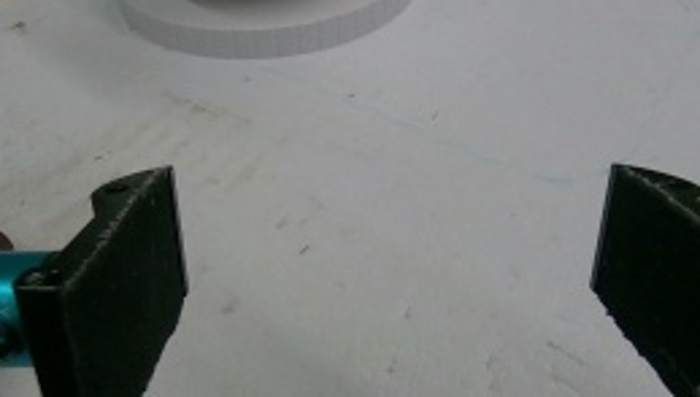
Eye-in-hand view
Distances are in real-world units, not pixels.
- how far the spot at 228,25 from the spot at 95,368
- Straight line: 0.230 m.
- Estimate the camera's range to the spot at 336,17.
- Estimated at 0.285 m.
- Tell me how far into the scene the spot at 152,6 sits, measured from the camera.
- Around 0.296 m.
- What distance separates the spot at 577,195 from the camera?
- Approximately 0.213 m.
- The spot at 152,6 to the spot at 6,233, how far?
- 0.141 m or so.
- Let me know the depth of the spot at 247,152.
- About 0.236 m from the camera.
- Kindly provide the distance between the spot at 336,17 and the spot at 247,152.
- My estimate is 0.090 m.
